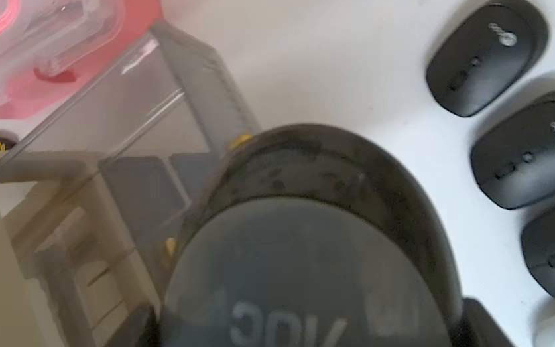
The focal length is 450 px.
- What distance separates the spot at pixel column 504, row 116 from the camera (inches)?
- About 13.3 inches.
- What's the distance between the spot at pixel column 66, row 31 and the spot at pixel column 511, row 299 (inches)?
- About 16.9 inches.
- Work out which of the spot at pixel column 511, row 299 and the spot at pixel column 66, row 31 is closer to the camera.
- The spot at pixel column 511, row 299.
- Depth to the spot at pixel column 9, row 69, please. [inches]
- About 17.5 inches.
